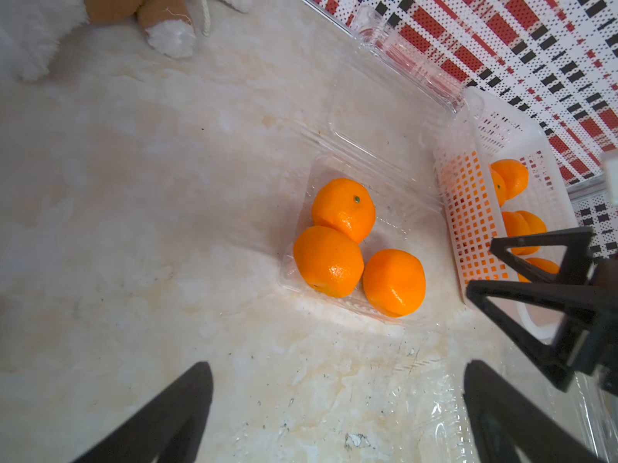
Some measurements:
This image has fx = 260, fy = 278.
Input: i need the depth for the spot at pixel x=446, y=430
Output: 31.5 cm
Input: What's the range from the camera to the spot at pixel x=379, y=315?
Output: 32.0 cm
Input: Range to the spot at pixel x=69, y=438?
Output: 19.6 cm
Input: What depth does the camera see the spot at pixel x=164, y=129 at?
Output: 27.4 cm
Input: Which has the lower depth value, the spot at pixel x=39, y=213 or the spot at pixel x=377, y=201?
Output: The spot at pixel x=39, y=213
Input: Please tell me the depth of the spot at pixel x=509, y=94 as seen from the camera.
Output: 53.0 cm
